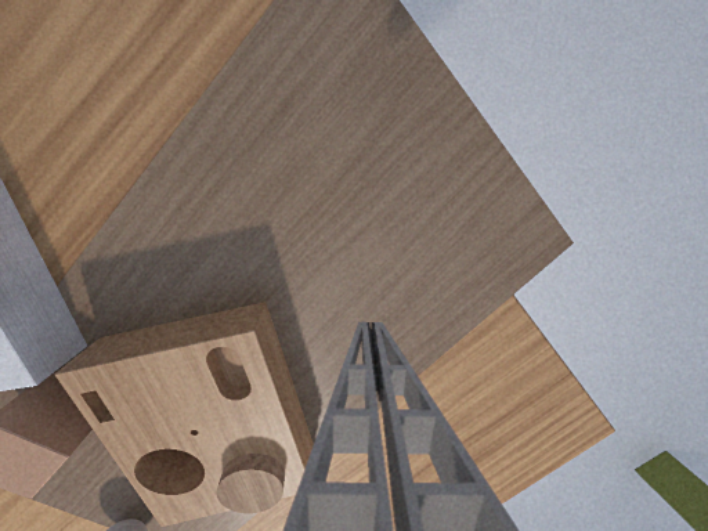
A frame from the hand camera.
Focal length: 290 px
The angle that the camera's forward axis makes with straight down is 21°.
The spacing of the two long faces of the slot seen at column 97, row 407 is 0.9 centimetres.
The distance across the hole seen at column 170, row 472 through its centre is 4.3 centimetres.
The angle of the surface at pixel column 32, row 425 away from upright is 0°.
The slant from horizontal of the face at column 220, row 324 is 90°.
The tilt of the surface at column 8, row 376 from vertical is 90°.
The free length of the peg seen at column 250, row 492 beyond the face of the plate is 1.1 centimetres.
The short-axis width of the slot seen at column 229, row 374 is 1.9 centimetres.
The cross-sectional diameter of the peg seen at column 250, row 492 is 4.2 centimetres.
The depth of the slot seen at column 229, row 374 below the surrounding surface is 1.1 centimetres.
